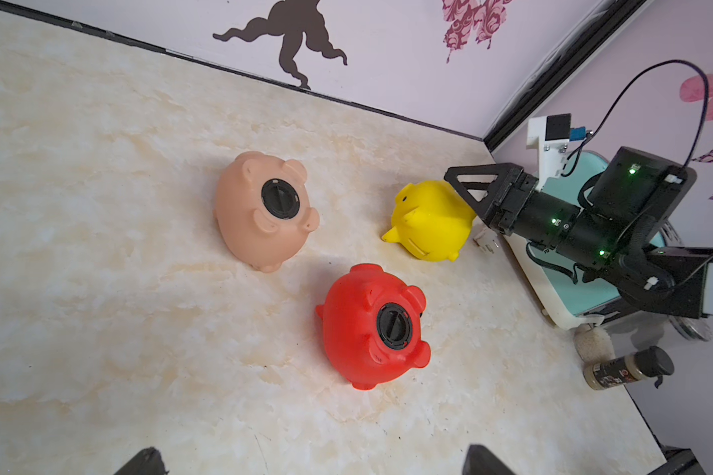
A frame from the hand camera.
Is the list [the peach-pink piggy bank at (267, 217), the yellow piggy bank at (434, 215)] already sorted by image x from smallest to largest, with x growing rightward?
Yes

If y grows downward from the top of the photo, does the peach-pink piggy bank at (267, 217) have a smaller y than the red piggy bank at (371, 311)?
Yes

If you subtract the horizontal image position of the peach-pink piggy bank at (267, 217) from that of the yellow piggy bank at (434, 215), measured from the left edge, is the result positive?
Yes

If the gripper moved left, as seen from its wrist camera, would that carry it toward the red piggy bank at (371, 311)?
No

